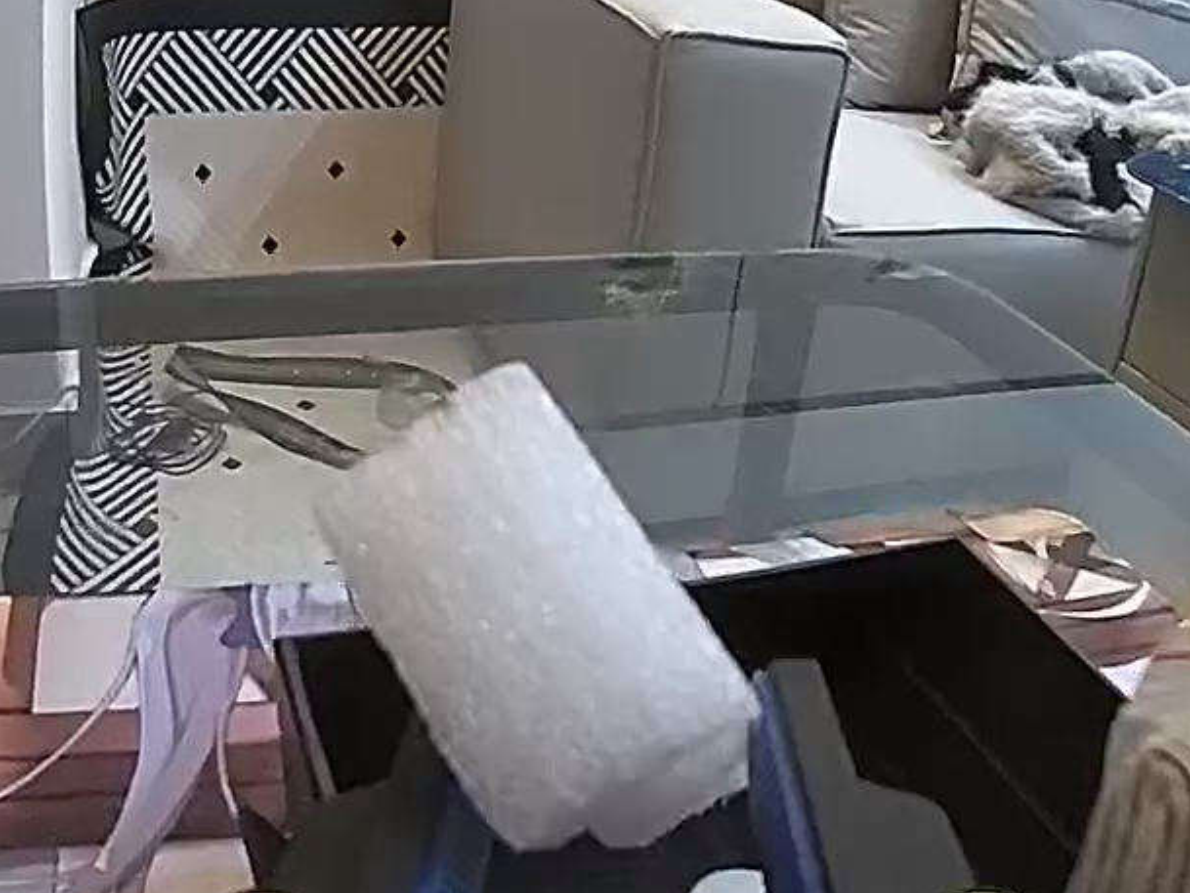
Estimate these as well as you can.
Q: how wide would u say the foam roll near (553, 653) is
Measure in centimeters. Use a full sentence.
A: A gripper closing on the foam roll near (553, 653) needs an opening of about 2.4 cm.
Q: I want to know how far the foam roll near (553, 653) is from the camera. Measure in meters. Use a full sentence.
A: Along the camera's viewing axis, the foam roll near (553, 653) is 0.092 m out.
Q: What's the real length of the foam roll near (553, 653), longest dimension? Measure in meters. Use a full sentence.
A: In real life, the foam roll near (553, 653) is about 0.040 m long.
